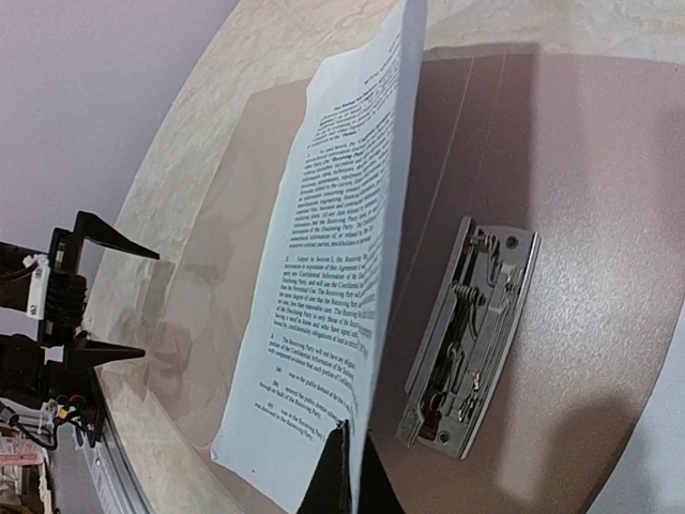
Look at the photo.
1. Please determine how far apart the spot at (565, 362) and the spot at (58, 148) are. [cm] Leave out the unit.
69.8
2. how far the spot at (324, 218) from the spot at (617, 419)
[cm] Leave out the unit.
18.0
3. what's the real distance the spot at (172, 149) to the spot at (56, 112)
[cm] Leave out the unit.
26.5
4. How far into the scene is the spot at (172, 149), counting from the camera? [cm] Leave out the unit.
44.2
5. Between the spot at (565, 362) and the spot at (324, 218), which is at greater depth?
spot at (324, 218)
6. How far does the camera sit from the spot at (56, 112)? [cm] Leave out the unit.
44.3
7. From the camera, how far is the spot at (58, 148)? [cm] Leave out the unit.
46.5
